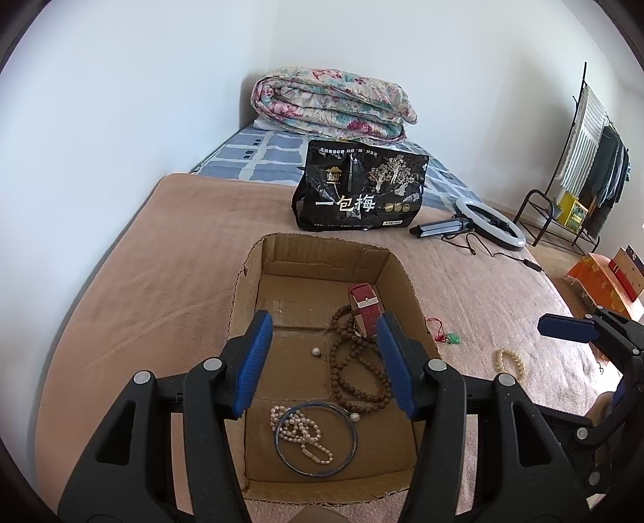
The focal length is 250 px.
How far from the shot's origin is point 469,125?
4.531 ft

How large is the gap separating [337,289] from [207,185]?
0.346 m

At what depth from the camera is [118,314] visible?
0.210 meters

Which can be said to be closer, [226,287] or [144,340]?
[144,340]

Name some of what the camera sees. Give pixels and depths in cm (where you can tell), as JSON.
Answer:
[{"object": "red-strap watch", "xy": [365, 302], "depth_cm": 22.3}, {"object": "cream bead bracelet", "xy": [510, 362]}, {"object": "loose pearl", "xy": [316, 351], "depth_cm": 23.9}, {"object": "pearl strand", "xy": [300, 433]}, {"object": "tan blanket-covered bed", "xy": [160, 281], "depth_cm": 26.4}]

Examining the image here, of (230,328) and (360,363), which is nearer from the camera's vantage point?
(230,328)

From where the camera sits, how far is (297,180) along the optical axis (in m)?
0.586

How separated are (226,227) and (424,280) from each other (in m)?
0.327

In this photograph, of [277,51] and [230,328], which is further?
[277,51]

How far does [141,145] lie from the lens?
326 mm

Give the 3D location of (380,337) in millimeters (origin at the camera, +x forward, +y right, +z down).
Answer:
(105, 26, 38)

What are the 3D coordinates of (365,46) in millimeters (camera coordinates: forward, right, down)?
(1072, 255, -1229)

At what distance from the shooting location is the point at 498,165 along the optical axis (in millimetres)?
1557

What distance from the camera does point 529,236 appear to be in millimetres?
1503

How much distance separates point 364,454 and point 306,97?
1119 mm

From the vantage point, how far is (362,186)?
0.401 m

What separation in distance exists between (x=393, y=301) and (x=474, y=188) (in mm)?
1934

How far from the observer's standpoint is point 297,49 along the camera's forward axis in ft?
3.534
